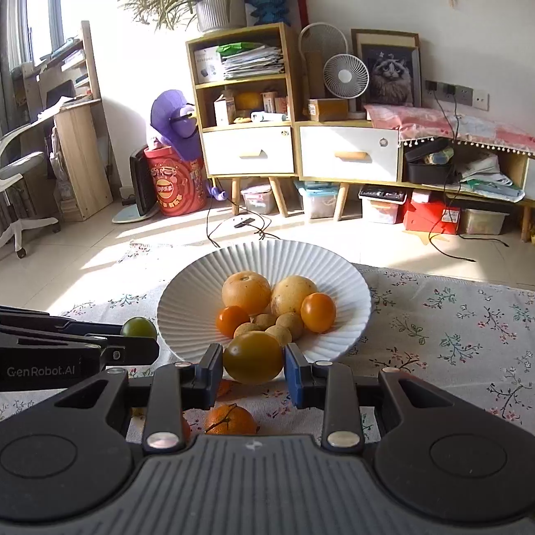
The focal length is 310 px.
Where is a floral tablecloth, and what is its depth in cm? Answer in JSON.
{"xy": [481, 338], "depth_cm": 25.1}
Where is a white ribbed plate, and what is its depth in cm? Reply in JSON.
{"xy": [189, 303], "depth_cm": 31.7}
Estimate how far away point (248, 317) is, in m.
0.286
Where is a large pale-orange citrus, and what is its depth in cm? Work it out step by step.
Location: (247, 291)
Endpoints: (224, 283), (270, 301)
Span in the image = √((270 − 224)² + (301 − 283)²) = 49 px
Real span ≈ 5.0 cm
Depth = focal length × real span / span in the image = 310 × 5.0 / 49 = 31.6 cm
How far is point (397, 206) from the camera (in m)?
1.083
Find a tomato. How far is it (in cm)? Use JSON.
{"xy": [252, 357], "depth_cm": 13.2}
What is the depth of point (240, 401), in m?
0.243
